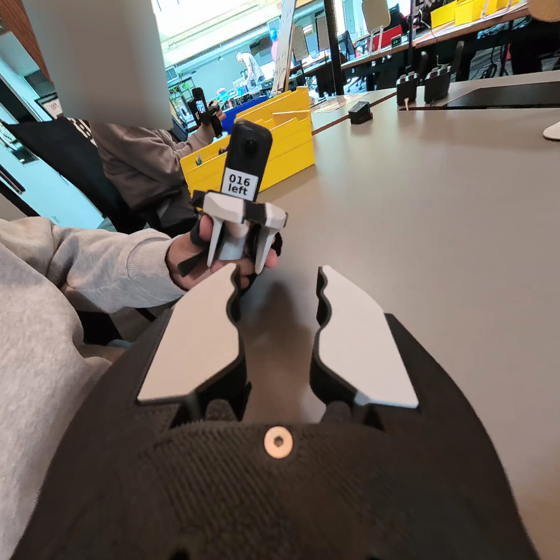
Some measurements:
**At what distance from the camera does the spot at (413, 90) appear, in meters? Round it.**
0.61 m

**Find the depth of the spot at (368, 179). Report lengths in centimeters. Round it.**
40 cm

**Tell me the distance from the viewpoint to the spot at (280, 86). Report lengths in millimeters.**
1062 mm

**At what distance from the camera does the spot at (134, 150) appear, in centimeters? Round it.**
87 cm

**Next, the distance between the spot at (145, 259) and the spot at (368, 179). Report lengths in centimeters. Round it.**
37 cm

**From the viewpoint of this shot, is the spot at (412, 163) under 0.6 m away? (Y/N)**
Y

